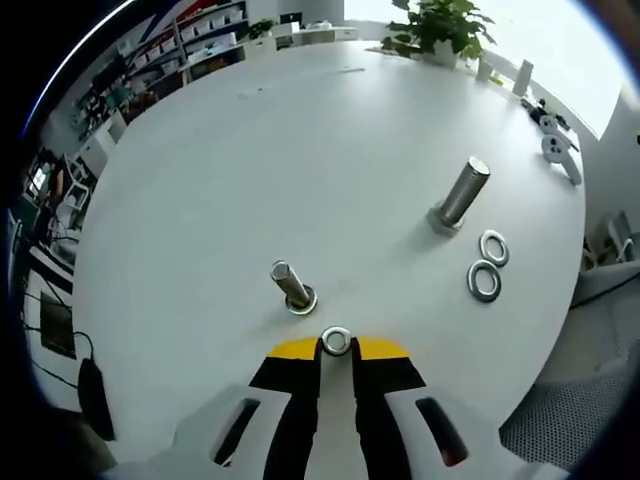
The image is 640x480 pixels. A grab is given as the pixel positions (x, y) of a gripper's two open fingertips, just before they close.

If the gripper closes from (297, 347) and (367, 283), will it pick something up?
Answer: No

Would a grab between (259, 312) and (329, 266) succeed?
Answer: Yes

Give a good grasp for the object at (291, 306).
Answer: [[270, 311], [319, 271]]

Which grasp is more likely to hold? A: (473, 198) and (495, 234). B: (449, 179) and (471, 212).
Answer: B

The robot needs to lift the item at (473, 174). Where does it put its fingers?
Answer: [[435, 182], [486, 205]]

